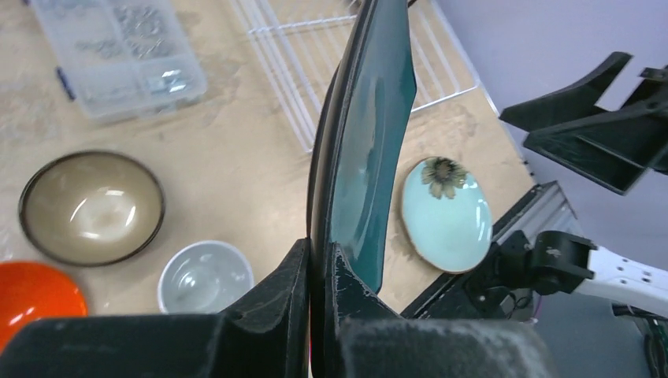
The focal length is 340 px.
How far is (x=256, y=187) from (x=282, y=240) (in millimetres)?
78

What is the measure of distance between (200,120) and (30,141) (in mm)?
173

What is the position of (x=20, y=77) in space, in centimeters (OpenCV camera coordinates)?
(-34.3, -12.2, 36.3)

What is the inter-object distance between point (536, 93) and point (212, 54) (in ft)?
2.129

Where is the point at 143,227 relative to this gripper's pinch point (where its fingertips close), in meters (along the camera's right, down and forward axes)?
(-0.198, 0.015, 0.208)

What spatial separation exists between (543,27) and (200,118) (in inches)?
26.10

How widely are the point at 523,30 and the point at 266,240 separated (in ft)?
2.173

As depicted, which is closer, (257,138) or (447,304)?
(257,138)

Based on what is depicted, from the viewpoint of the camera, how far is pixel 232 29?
49.6cm

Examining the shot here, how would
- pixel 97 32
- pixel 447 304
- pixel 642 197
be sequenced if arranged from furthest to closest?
1. pixel 642 197
2. pixel 447 304
3. pixel 97 32

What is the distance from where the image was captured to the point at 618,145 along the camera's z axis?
258 millimetres

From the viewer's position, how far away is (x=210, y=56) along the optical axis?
47.0cm

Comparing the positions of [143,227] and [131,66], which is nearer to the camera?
[143,227]

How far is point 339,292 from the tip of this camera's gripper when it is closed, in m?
0.061

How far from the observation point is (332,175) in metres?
0.106

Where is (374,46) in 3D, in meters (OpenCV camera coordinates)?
(0.013, -0.051, 0.121)

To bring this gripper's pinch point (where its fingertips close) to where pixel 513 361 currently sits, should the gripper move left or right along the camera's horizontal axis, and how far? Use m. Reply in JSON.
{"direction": "right", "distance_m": 0.023}

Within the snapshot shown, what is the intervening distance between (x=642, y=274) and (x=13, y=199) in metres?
0.761

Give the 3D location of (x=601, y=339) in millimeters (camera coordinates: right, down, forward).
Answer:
(540, 307, 689)

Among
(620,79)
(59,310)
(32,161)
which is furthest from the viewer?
(620,79)

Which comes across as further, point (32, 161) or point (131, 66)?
point (131, 66)

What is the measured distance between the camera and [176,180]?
1.340 feet

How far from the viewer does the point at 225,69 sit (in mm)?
476

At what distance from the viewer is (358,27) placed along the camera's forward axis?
0.110 m

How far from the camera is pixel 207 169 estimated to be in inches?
16.89

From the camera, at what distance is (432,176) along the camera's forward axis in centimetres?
59.3

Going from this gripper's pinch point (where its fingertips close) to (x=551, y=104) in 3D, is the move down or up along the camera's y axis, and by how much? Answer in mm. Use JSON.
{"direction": "up", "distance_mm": 112}
